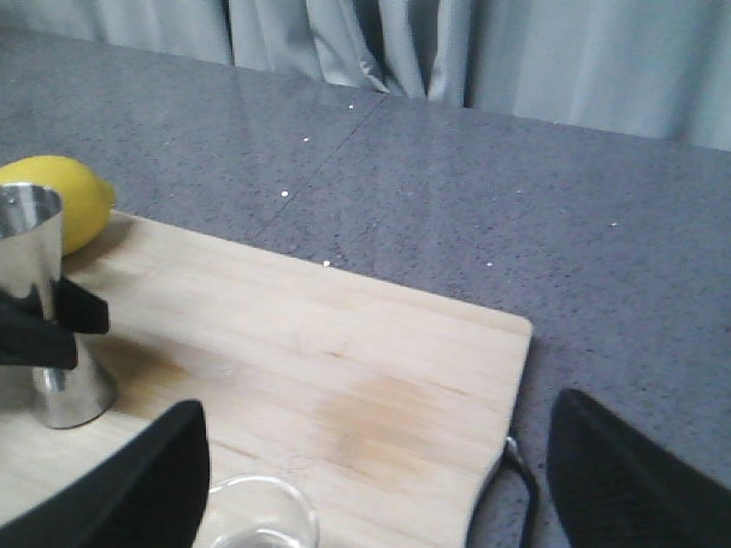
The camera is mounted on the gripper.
jaw tip to the lemon distance (centimetres):
34
